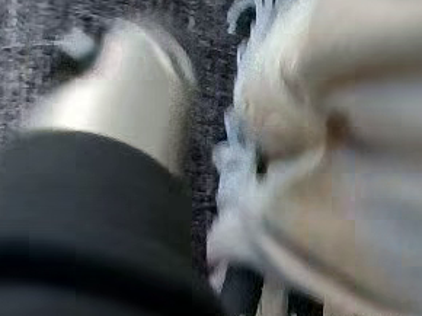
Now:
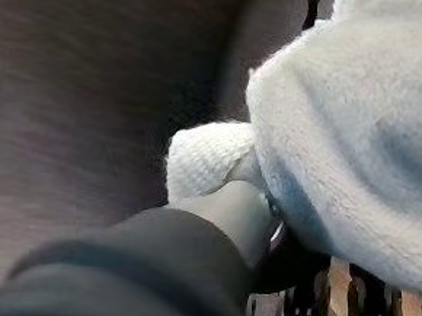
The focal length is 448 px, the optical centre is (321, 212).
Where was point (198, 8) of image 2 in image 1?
out of view
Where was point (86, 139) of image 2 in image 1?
out of view
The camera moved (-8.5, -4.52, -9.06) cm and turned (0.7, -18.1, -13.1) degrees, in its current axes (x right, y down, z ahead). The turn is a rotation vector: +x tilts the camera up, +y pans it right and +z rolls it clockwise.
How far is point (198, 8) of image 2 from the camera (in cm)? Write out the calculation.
Match in image 1: out of view, so can't triangulate
Estimated depth ≈ 65.9 cm
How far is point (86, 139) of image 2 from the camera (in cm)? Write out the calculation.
Match in image 1: out of view, so can't triangulate
Estimated depth ≈ 68.6 cm
